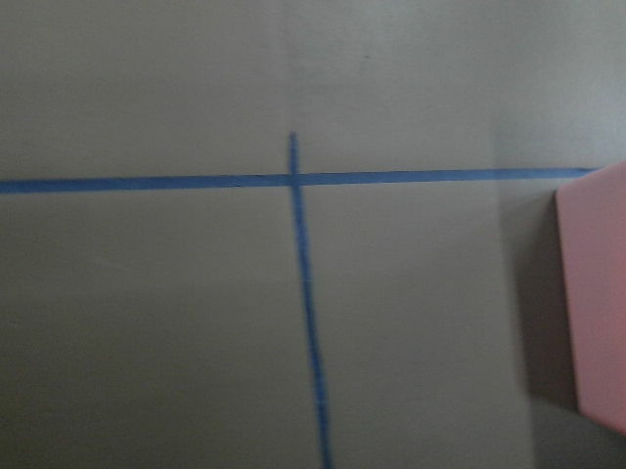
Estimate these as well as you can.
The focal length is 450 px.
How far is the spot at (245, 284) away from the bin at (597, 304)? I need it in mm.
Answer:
About 297 mm apart.
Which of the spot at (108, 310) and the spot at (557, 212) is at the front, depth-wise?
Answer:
Pretty sure it's the spot at (108, 310).
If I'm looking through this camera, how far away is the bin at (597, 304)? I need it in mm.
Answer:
Roughly 387 mm from the viewpoint.
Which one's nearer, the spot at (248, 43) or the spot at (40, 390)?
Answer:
That's the spot at (40, 390).
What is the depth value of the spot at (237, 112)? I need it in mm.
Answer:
About 371 mm.
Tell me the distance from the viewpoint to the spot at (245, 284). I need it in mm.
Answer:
357 mm from the camera.
